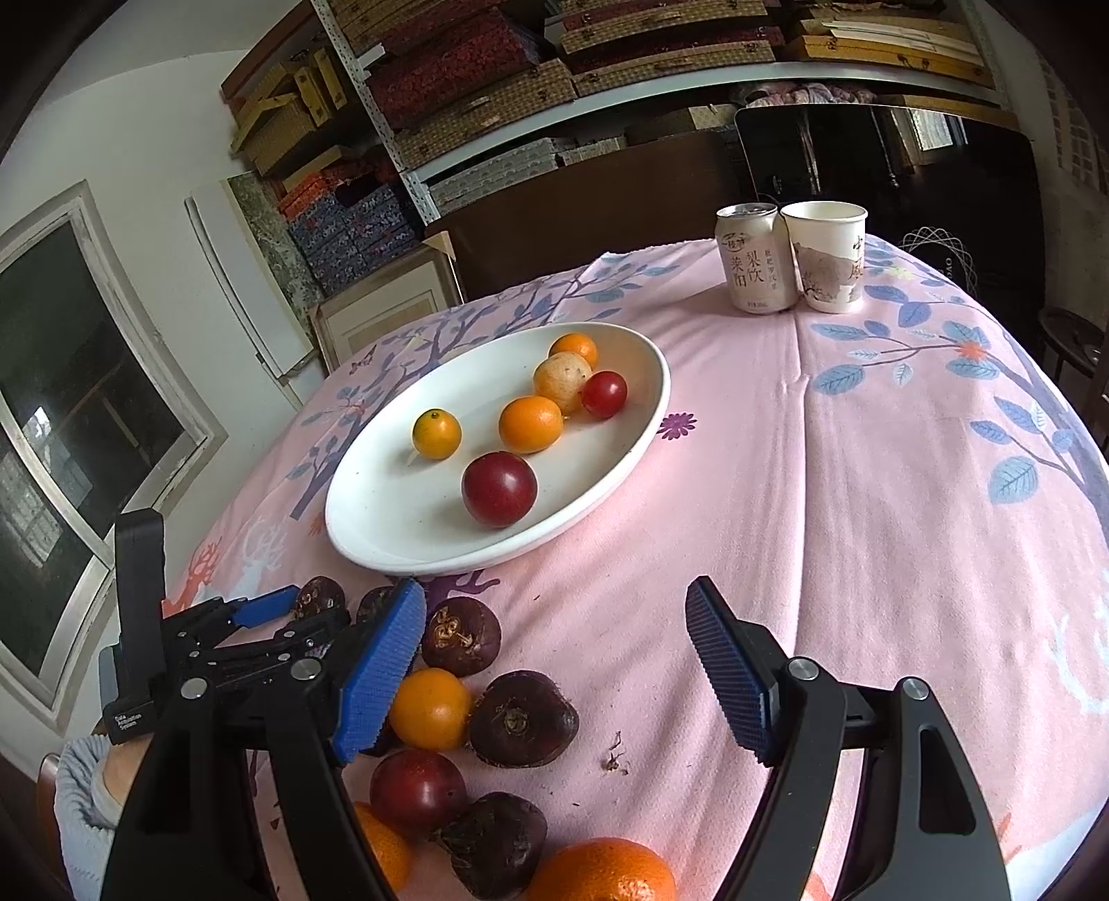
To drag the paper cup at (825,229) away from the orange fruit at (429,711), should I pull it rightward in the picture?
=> yes
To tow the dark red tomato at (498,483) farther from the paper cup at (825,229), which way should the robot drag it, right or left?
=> left
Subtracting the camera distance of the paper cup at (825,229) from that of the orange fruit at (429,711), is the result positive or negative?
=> negative
